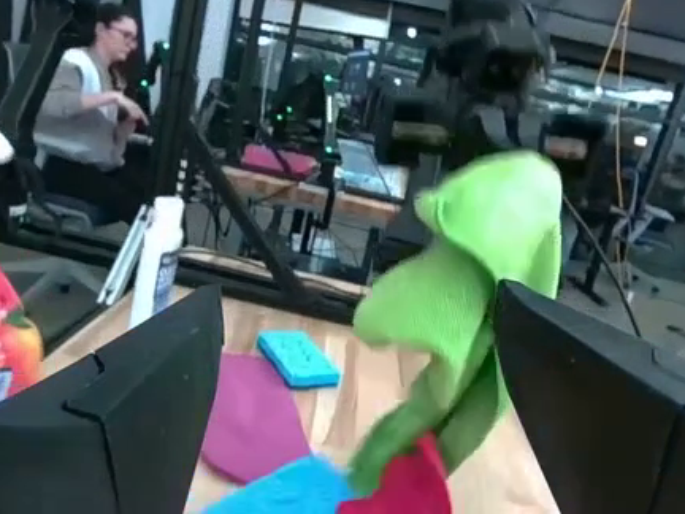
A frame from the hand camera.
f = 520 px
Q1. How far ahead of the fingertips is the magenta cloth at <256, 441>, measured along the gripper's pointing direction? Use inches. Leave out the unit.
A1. 10.4

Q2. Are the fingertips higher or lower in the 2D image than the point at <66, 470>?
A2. higher

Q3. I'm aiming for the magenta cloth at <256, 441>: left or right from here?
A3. left

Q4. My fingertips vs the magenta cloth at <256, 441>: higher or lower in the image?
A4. higher

